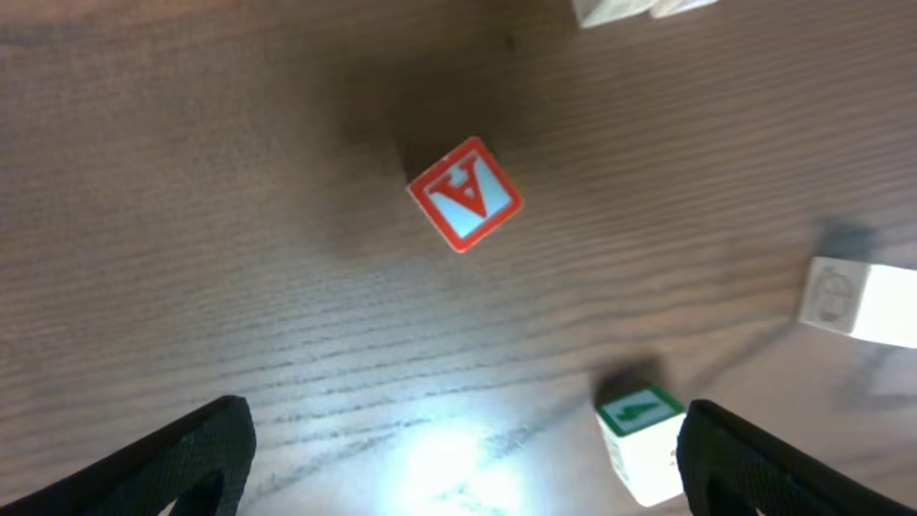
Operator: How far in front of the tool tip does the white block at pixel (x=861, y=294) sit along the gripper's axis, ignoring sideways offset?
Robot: 0.087 m
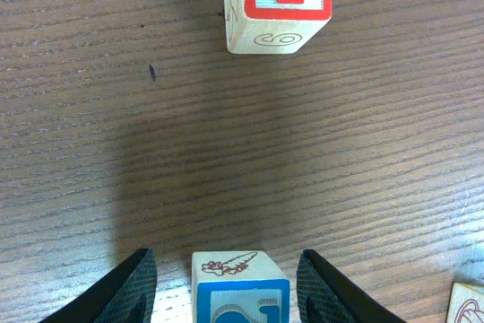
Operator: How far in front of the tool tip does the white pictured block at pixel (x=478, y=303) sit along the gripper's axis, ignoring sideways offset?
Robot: 0.013 m
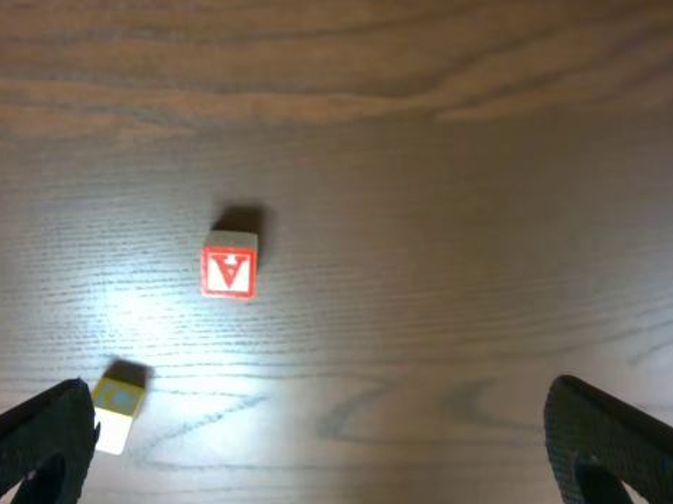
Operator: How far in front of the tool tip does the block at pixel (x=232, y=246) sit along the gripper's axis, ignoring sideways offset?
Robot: 0.160 m
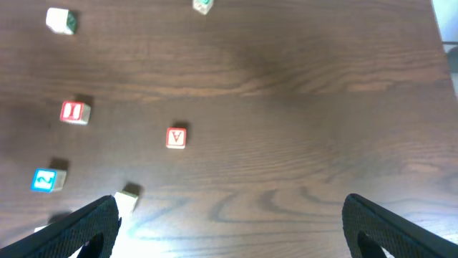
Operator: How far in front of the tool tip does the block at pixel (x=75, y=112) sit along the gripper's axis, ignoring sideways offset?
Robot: 0.272 m
